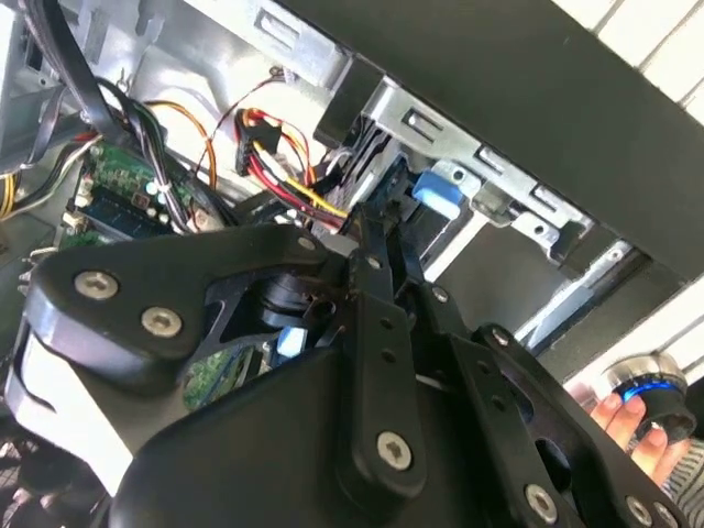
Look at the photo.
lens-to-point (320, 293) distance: 0.11 m
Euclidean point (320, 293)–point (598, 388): 0.39 m
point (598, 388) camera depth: 0.40 m
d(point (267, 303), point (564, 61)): 0.10 m
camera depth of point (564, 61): 0.11 m
